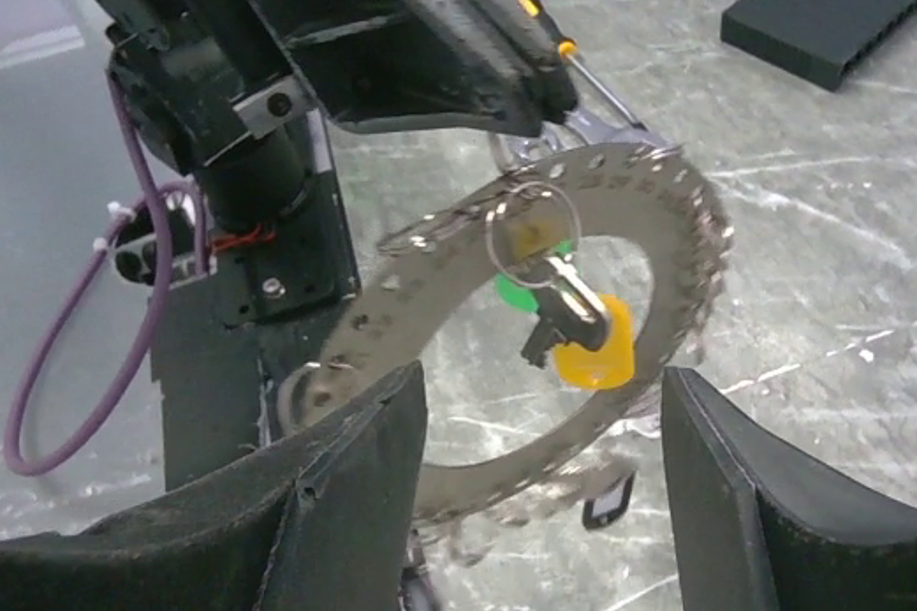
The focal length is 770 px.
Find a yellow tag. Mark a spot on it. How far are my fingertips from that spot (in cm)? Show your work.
Where the fingertips would meet: at (543, 386), depth: about 14.9 cm
Yellow tag: at (599, 372), depth: about 18.7 cm
Forward = object depth - fingertip depth = 18.7 - 14.9 = 3.8 cm
Right of the fingertips: about 1.2 cm
Down from the fingertips: about 0.1 cm
Total distance = sqrt(forward^2 + right^2 + down^2) = sqrt(3.8^2 + 1.2^2 + 0.1^2) = 4.0 cm
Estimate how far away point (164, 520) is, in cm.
7.8
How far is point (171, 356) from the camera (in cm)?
44.6
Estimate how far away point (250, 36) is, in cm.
19.2
